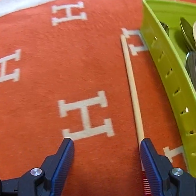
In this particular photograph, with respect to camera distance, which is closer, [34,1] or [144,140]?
[144,140]

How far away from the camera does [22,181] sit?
6.8 centimetres

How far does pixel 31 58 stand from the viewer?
16.5 cm

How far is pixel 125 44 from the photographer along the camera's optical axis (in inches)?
6.82

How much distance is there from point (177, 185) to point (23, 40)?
0.21 meters

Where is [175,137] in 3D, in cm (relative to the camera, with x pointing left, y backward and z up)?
(-7.7, -14.0, -4.0)

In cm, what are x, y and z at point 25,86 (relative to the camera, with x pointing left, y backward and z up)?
(7.6, -15.3, 1.2)

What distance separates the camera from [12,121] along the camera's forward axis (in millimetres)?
139

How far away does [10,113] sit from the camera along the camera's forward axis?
142mm

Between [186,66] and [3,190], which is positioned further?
[186,66]

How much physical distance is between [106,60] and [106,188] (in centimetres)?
12.8

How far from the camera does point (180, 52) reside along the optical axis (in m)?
0.17

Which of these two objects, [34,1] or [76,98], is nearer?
[76,98]

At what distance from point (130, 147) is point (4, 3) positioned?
11.80 inches

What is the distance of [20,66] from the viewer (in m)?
0.16

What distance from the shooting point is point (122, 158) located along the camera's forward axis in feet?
0.43

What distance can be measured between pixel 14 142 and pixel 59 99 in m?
0.06
